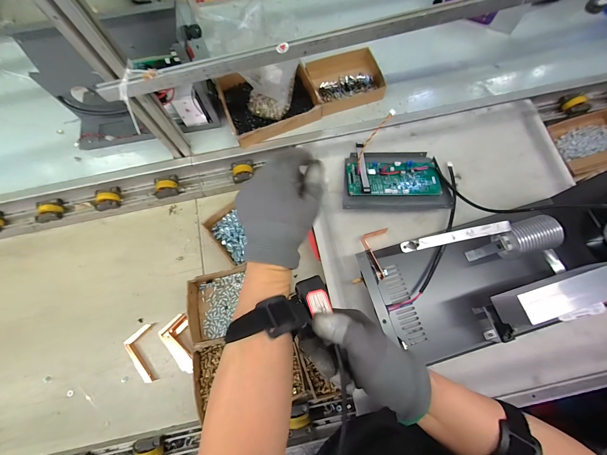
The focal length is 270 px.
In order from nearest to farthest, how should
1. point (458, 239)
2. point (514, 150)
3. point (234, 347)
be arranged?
point (234, 347) → point (458, 239) → point (514, 150)

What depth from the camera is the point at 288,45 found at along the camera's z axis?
424 millimetres

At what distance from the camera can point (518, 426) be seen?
251 millimetres

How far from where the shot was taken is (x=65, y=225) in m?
0.71

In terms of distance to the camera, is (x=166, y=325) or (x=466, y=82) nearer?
(x=166, y=325)

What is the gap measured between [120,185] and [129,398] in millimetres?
500

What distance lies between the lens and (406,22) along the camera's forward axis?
1.393ft

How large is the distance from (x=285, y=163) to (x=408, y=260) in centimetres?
40.0

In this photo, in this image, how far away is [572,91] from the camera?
2.412 ft

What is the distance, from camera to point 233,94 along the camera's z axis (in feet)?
2.30

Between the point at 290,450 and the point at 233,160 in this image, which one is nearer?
the point at 290,450

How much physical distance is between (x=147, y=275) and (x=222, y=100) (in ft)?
1.52

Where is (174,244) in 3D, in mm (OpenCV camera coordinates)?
(-328, 44, 694)

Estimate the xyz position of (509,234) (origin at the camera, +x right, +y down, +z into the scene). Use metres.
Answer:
(0.369, 0.013, 0.488)

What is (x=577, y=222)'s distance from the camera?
0.53 m

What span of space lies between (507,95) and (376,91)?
0.35 m

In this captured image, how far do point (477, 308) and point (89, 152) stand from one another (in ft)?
3.15

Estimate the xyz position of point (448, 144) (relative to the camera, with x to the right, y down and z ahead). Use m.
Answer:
(0.348, -0.199, 0.651)

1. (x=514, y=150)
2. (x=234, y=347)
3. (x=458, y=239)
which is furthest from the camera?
(x=514, y=150)

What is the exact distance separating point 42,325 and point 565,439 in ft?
3.19

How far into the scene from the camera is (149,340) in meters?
0.63

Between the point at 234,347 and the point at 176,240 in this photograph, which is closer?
the point at 234,347

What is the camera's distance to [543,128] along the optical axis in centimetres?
68.3
